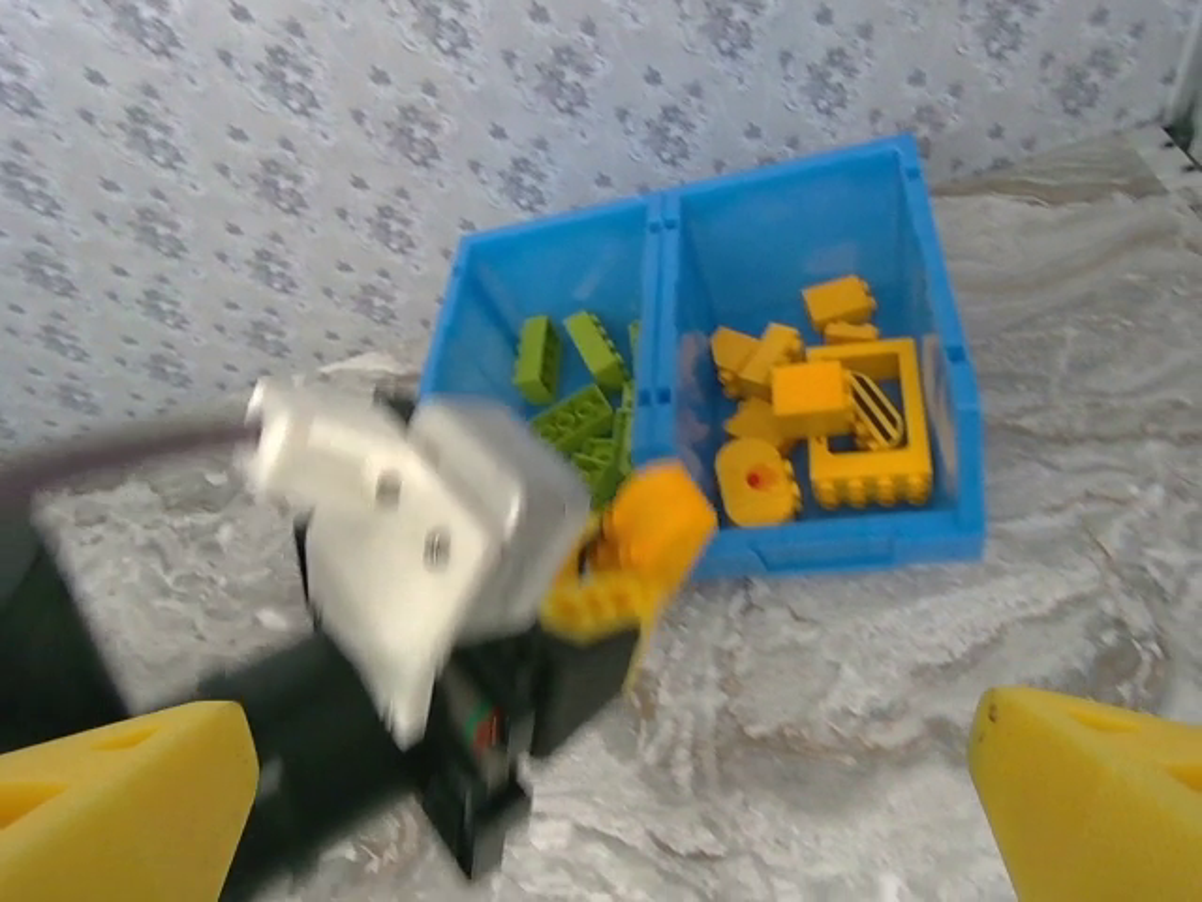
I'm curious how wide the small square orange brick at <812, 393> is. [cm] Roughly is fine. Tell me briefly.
Roughly 4cm.
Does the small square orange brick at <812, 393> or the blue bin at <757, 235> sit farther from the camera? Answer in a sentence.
My answer is the blue bin.
